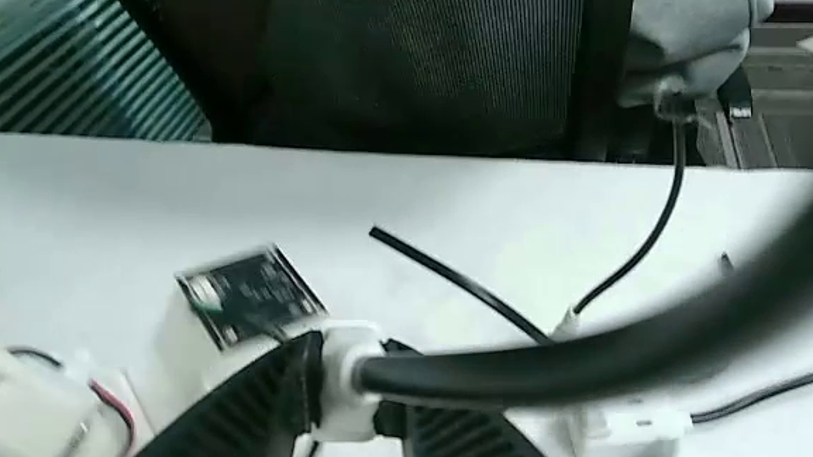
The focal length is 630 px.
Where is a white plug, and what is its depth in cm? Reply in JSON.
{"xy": [631, 429], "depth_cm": 29.8}
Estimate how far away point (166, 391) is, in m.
0.36
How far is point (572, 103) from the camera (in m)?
0.54
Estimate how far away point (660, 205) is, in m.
0.42
